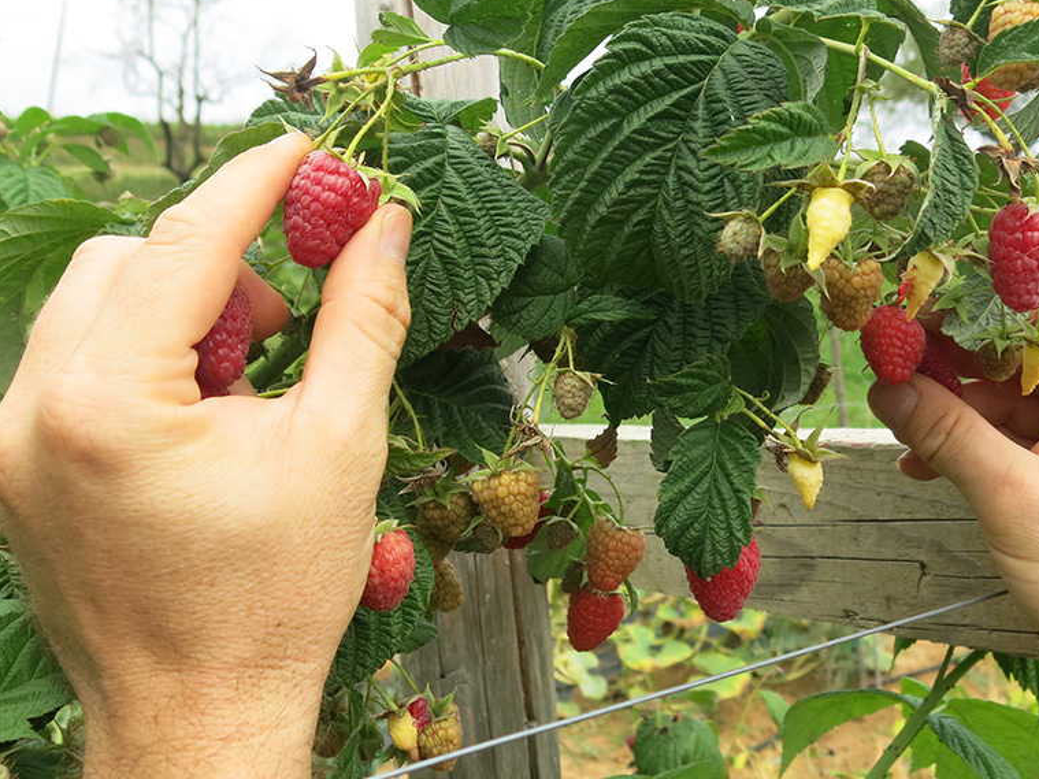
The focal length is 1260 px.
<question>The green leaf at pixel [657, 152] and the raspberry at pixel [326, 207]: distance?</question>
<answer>about 7.1 cm</answer>
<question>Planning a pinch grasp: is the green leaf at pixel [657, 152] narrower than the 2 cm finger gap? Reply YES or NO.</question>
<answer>NO</answer>
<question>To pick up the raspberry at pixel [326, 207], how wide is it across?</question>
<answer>about 1.8 cm</answer>
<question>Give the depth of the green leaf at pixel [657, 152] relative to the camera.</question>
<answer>about 26.7 cm</answer>
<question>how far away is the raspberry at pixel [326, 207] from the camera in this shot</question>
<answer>about 26.1 cm</answer>
